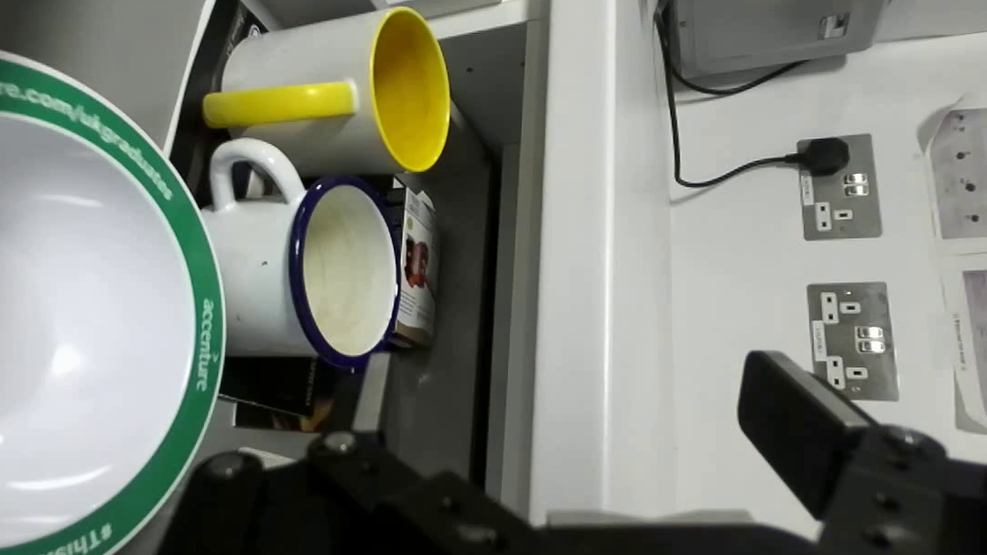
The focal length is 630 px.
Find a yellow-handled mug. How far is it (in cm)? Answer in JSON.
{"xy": [331, 84], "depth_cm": 28.3}
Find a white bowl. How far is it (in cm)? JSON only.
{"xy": [47, 311], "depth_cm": 24.1}
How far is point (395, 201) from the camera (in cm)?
46.5
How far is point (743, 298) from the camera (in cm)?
82.1
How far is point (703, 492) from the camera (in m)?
0.778
